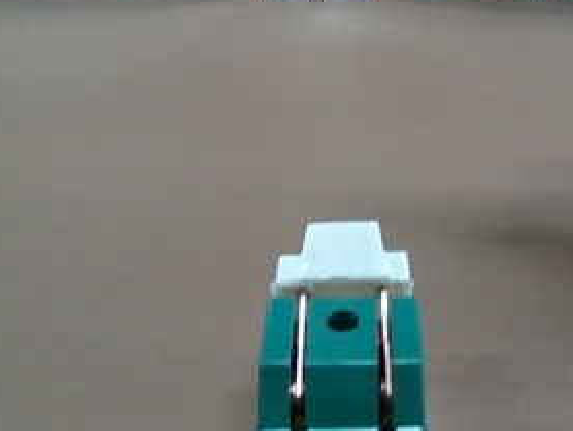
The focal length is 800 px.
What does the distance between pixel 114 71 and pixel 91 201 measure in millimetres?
146

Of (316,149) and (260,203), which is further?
(316,149)

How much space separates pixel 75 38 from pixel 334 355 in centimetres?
38.9

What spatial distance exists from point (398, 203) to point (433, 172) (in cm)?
3.2

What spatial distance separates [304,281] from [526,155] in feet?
0.633

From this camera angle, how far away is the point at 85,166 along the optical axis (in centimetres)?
38.1

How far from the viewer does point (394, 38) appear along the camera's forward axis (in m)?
0.506

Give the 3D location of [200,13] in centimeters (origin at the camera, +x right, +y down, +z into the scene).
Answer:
(-5.6, -13.5, 55.6)

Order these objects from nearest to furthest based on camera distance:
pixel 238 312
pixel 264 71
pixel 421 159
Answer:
pixel 238 312 < pixel 421 159 < pixel 264 71

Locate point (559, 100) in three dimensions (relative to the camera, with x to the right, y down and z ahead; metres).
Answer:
(0.149, -0.063, 0.425)

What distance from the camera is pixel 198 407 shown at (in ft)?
0.807

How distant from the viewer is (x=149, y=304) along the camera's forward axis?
0.291 m

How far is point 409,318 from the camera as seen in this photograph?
20.3 centimetres

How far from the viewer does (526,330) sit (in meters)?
0.266

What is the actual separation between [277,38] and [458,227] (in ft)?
0.766

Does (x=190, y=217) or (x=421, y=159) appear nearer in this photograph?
(x=190, y=217)

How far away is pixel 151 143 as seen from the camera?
0.399 meters

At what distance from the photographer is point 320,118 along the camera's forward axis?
16.30 inches

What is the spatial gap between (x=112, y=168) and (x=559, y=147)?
0.693 ft

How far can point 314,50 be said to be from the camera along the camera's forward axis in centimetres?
49.2

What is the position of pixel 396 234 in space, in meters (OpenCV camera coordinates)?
(0.045, 0.008, 0.321)

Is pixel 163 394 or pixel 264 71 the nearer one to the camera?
pixel 163 394

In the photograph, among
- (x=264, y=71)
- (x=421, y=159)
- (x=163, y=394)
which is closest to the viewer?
(x=163, y=394)
